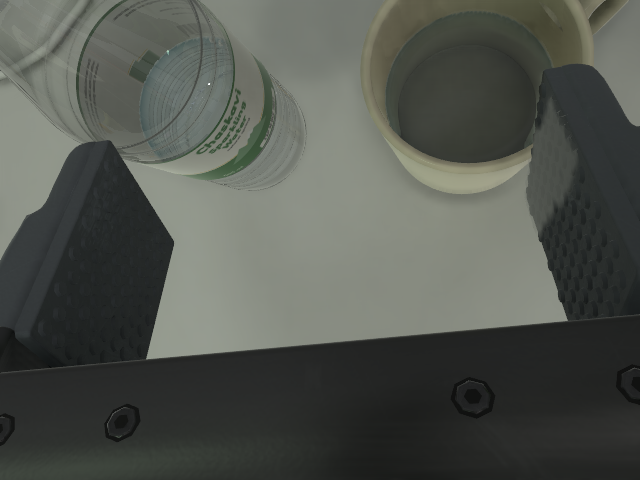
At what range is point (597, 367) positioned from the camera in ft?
0.198

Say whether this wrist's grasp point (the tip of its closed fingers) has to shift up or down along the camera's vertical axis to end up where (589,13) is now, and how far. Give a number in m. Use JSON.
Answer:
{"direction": "up", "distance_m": 0.065}

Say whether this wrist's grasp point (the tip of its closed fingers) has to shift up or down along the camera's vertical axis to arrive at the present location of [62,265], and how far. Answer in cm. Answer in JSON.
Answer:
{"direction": "down", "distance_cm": 2.2}

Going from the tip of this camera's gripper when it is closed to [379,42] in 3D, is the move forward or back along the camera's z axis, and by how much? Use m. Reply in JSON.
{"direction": "forward", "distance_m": 0.075}

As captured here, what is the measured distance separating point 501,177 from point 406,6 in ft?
0.255

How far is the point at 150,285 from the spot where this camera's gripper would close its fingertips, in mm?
53

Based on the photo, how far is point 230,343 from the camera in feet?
1.019

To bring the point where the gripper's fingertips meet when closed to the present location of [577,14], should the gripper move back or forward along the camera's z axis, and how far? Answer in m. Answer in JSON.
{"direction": "forward", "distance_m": 0.052}

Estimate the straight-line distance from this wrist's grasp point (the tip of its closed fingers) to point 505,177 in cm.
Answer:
12.8

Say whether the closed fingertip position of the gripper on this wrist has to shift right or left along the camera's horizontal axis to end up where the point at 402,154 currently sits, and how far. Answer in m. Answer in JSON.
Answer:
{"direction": "right", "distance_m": 0.029}

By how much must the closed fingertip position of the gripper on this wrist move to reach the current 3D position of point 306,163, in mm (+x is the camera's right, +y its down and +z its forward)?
(-10, -26, 172)

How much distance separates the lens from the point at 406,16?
0.700 feet

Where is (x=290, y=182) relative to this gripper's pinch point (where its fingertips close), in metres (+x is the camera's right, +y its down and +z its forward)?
(-0.019, -0.015, 0.174)

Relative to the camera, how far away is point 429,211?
0.286m

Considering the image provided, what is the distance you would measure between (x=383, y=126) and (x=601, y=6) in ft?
0.373

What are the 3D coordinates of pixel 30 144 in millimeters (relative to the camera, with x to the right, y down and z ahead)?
(-186, -61, 344)

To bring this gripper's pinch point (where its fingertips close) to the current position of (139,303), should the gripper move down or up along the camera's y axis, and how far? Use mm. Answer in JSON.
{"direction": "down", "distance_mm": 32}

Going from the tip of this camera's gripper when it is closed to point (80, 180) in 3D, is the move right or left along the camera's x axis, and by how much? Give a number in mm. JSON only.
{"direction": "left", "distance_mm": 54}

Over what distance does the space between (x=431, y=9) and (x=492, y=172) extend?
7.9cm

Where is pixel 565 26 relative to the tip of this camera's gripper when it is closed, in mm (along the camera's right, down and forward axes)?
(86, -60, 63)
